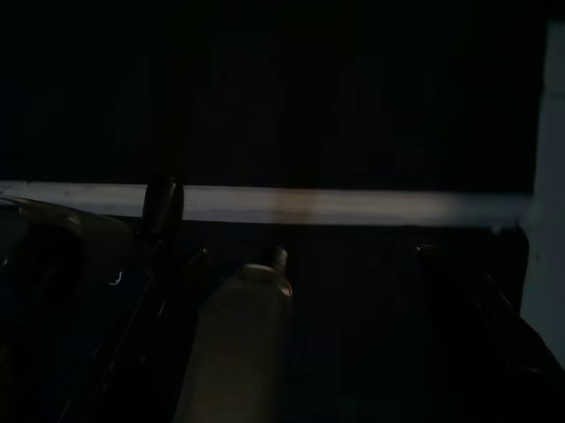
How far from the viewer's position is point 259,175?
0.632m

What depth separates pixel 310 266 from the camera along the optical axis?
62.5cm

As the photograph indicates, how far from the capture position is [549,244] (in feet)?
2.062

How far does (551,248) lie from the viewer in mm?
629

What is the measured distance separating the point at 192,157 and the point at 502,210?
0.559m

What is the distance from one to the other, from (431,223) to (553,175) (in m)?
0.238

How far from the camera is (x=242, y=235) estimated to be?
2.078 feet

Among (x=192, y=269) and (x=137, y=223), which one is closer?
(x=192, y=269)

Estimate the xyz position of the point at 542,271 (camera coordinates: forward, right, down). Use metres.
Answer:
(0.627, 0.465, 0.114)

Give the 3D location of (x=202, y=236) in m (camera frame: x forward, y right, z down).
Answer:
(0.632, -0.137, 0.052)

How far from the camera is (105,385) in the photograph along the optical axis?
0.207ft

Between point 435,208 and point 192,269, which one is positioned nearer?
point 192,269

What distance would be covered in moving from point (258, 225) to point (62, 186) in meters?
0.382

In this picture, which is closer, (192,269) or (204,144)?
(192,269)

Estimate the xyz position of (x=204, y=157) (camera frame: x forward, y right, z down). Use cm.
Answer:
(64.0, -13.6, -9.0)

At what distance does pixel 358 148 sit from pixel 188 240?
33.8 cm

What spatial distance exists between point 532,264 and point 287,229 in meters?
0.441

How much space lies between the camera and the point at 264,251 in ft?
2.067

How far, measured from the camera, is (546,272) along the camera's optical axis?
2.057 ft

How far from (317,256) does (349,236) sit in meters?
0.065

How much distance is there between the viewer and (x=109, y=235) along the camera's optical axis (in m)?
0.377
